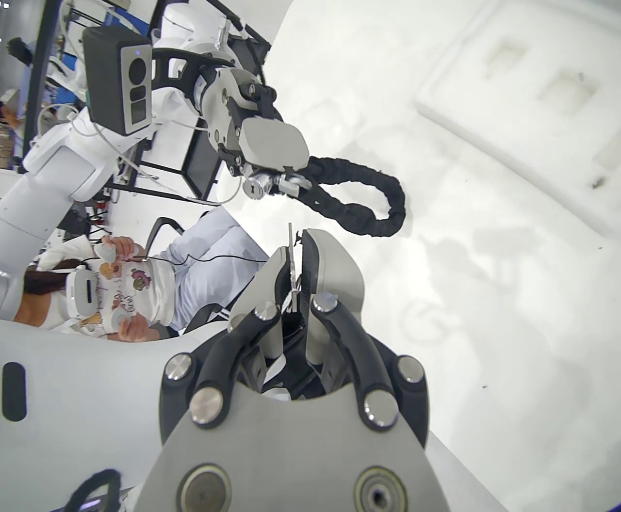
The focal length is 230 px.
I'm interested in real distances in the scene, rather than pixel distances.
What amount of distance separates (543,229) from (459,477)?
1.268ft

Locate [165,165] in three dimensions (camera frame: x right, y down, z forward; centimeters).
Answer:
(-143.8, -86.5, 241.4)

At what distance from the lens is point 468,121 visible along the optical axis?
299 mm

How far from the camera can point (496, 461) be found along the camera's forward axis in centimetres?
29.0

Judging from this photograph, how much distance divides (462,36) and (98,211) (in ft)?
16.06

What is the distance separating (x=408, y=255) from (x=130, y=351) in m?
0.48

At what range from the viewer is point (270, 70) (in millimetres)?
593

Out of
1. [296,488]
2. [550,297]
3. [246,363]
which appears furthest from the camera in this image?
[550,297]

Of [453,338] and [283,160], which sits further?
[453,338]

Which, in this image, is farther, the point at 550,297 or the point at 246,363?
the point at 550,297

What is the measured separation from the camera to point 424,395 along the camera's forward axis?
62 mm

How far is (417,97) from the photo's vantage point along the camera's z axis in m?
0.34

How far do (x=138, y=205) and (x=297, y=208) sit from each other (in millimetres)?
3211

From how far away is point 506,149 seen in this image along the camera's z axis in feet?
0.90

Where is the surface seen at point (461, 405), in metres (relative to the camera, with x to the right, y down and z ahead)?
(0.238, 0.236, 0.326)

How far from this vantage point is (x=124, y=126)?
0.17 metres

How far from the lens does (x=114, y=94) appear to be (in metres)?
0.15

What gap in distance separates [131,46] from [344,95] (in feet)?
1.37

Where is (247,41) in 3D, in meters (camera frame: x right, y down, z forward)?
(-0.232, -0.877, 0.944)

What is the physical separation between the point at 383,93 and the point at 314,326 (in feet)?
1.55

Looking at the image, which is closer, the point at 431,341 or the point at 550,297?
the point at 550,297

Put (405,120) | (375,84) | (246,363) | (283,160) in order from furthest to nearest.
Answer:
1. (375,84)
2. (405,120)
3. (283,160)
4. (246,363)

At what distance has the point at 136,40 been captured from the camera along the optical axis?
142mm
